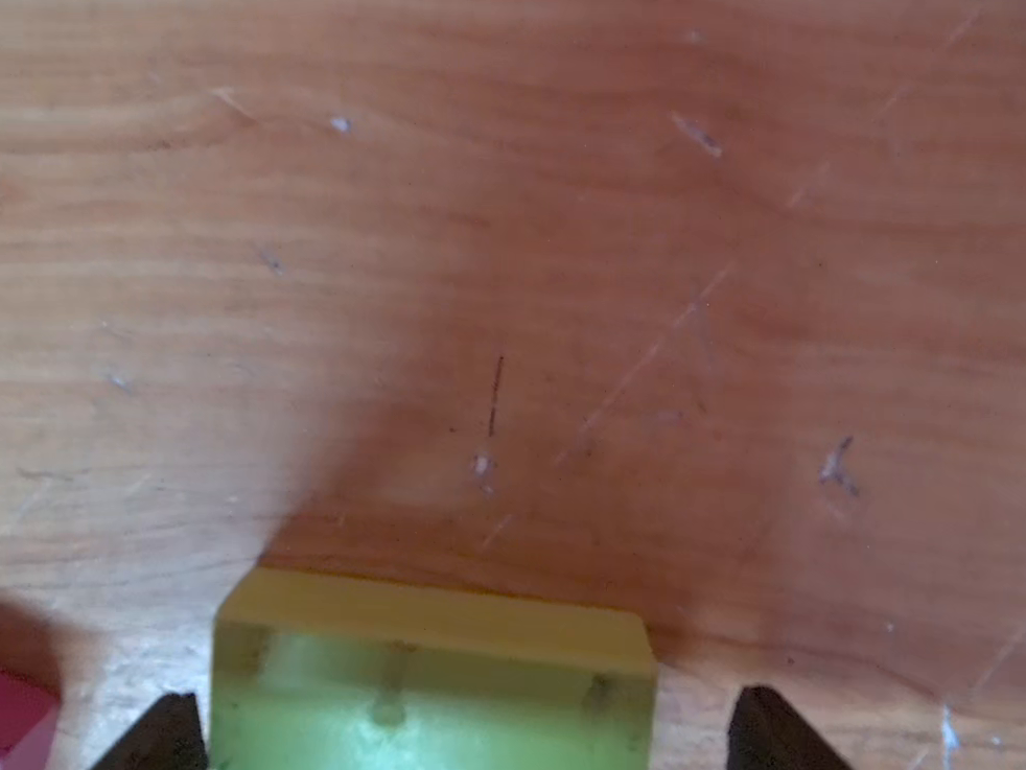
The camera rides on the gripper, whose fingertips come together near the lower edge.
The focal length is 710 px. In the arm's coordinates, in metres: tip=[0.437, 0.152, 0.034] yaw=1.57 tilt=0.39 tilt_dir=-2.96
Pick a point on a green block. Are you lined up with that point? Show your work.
Green block: pixel (420, 725)
Going straight down, the gripper lands at: (477, 736)
Offset right in the picture ≈ -0.007 m
Offset up in the picture ≈ 0.004 m
Picture right, in the arm's axes = (cos(yaw), sin(yaw)) = (cos(1.57), sin(1.57)) = (0.001, 1.000)
Picture up, in the arm's axes = (-sin(yaw), cos(yaw)) = (-1.000, 0.001)
Move = offset right × picture right + offset up × picture up = -0.007 × (0.001, 1.000) + 0.004 × (-1.000, 0.001) = (-0.004, -0.007) m
New position = tip + move = (0.437, 0.152) + (-0.004, -0.007) = (0.433, 0.145) m
Distance to move = √((-0.004)² + (-0.007)²) = 0.008 m
Lined up (within 0.02 m)? 0.008 < 0.02, so yes
